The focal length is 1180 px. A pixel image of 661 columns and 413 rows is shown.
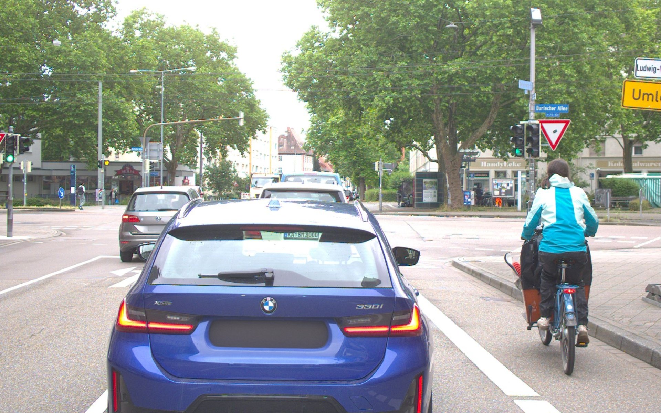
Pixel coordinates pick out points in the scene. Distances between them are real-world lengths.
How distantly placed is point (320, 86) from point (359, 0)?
19.0 feet

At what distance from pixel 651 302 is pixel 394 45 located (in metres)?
56.6

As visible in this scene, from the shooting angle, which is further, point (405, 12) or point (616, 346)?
point (405, 12)

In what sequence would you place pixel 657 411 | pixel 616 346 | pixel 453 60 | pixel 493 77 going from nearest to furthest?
pixel 657 411 → pixel 616 346 → pixel 493 77 → pixel 453 60

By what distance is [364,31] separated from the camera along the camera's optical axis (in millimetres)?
74316

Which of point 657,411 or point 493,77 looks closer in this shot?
point 657,411

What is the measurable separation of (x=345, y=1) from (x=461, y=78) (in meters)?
9.02

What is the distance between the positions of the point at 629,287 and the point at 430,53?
207ft

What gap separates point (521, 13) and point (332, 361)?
62980 mm

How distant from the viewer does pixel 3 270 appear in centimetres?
2215

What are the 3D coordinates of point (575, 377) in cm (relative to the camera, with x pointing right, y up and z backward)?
(204, -144, -975)

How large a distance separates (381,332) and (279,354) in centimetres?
51

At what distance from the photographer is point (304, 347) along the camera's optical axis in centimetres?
580

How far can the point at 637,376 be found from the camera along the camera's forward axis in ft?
32.7

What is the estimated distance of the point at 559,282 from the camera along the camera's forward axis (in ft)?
32.6

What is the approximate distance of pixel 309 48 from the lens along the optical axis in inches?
2958

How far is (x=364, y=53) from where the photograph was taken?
7257 centimetres

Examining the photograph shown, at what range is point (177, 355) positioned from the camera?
584 centimetres

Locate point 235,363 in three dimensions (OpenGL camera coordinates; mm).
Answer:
(-455, -789, -5788)

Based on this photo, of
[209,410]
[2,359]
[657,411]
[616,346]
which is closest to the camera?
[209,410]

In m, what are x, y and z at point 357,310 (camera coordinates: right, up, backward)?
(0.14, -0.53, -5.77)

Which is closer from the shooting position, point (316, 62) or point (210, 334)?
point (210, 334)

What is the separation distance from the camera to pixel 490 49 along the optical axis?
261 ft
